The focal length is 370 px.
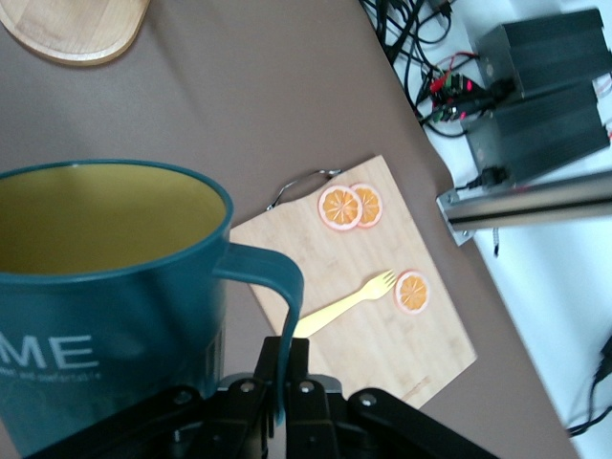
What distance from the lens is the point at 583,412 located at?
638 millimetres

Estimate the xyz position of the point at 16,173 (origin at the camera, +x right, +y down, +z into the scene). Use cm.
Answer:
(-11.6, -2.4, 14.5)

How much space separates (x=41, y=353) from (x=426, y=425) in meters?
0.108

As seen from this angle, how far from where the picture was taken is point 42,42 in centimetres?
38.1

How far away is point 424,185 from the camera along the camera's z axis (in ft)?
1.780

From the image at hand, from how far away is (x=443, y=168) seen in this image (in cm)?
55.7

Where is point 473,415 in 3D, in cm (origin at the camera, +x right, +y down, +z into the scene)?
(24.7, 27.2, 55.0)

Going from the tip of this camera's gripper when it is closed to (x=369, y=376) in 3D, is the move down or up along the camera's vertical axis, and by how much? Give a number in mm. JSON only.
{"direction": "down", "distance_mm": 122}

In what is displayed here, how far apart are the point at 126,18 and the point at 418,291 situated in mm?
486

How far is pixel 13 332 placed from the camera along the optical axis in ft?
0.325

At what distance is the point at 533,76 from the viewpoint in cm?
57.4

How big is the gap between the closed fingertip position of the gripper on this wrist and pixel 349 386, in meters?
0.335

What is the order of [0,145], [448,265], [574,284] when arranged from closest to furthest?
[0,145]
[448,265]
[574,284]

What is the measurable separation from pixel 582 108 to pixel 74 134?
0.746m

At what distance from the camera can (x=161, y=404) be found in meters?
0.108

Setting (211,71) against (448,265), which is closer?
(211,71)

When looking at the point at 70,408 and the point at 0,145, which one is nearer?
the point at 70,408

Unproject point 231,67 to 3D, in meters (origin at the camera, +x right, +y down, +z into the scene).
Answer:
(-0.096, -0.206, 0.458)

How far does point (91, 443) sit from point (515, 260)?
65.8 cm

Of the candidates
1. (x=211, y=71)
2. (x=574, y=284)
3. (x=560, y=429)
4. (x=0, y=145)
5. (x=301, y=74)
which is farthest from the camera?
(x=574, y=284)

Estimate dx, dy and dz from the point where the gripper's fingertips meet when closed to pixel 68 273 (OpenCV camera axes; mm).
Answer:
(-100, -44, 4)

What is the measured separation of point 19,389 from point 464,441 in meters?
0.129

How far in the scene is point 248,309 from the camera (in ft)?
1.459

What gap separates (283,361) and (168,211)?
0.080m

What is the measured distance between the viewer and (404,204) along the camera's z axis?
0.513 metres

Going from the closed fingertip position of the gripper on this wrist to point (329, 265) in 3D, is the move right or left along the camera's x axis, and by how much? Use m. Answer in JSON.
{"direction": "right", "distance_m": 0.036}

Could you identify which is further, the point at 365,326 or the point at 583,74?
the point at 583,74
